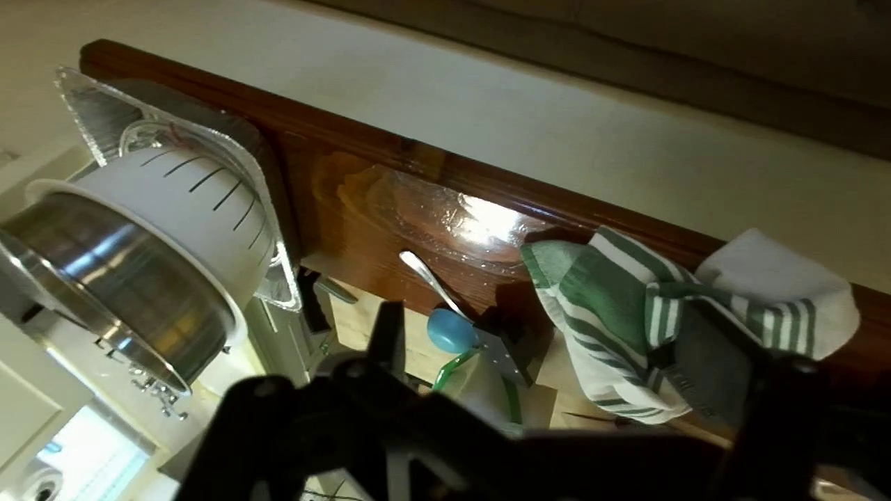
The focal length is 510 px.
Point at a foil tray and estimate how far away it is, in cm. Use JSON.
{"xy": [134, 115], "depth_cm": 60.1}
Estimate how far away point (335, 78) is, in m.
0.75
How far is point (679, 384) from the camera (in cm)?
43.8
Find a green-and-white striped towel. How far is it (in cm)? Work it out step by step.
Location: (614, 289)
Endpoints: (567, 345), (793, 252)
Span in pixels = sqrt((793 - 567)^2 + (345 - 252)^2) = 244 px
Real span: about 20.8 cm
Depth = focal length * real span / span in pixels = 510 * 20.8 / 244 = 43.5 cm
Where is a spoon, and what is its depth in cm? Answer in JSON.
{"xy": [409, 258], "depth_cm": 60.6}
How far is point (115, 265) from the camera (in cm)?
46.9
